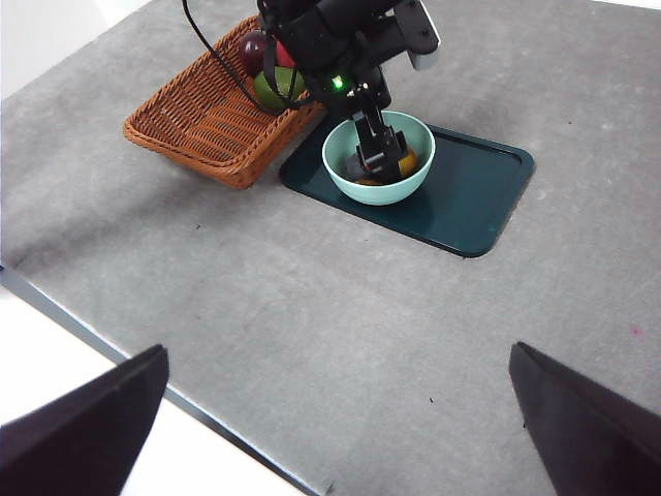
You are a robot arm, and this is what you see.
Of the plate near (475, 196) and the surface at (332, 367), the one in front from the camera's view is the surface at (332, 367).
